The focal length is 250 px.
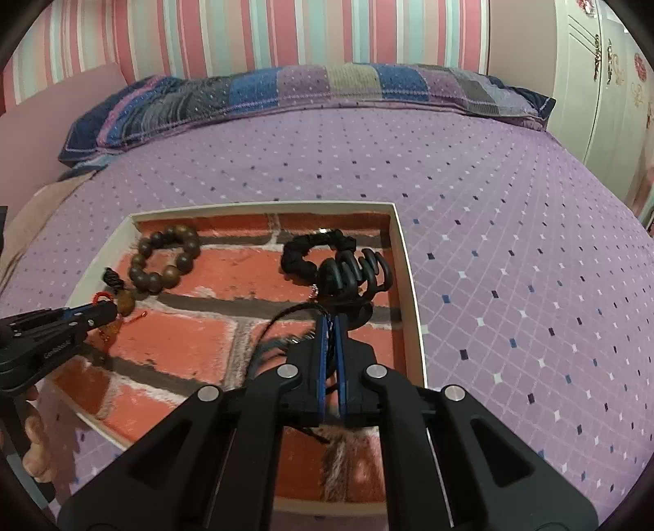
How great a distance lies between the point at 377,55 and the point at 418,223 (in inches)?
52.23

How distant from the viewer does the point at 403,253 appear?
7.41 inches

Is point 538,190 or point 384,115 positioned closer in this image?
point 538,190

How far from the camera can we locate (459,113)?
68.6cm

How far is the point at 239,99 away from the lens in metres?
0.664

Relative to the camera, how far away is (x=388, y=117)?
595mm

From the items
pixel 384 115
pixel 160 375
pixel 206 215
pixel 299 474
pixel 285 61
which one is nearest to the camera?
pixel 299 474

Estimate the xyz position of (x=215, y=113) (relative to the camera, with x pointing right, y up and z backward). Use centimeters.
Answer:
(-36.6, 48.4, -67.3)

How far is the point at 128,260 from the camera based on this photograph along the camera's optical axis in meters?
0.247

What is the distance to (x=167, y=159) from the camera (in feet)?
1.663

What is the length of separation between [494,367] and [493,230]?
0.571 feet

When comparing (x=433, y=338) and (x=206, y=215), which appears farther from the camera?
(x=206, y=215)

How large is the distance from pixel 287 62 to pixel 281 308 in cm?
142.0

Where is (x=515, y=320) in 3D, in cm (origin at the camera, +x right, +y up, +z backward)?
(16.7, -5.3, -17.3)

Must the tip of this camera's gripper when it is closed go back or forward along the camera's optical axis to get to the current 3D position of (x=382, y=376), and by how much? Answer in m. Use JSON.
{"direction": "back", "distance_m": 0.061}

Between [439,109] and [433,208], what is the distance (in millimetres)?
654

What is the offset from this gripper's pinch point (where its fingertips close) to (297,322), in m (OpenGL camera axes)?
(-0.023, -0.011, -0.058)

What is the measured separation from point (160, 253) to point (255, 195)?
144 mm

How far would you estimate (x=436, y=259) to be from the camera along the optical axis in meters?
0.228

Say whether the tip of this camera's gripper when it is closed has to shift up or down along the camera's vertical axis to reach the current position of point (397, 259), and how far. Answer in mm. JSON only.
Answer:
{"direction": "up", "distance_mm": 37}

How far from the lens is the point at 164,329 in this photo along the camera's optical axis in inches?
7.19

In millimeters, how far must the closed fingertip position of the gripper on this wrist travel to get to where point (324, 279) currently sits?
44

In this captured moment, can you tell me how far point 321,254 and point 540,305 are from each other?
8.93 inches

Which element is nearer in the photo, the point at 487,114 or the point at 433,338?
the point at 433,338

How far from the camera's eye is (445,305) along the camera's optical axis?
0.629ft

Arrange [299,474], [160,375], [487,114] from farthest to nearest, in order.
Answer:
[487,114]
[160,375]
[299,474]

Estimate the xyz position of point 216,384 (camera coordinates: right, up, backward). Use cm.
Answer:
(-7.8, -8.9, -15.1)
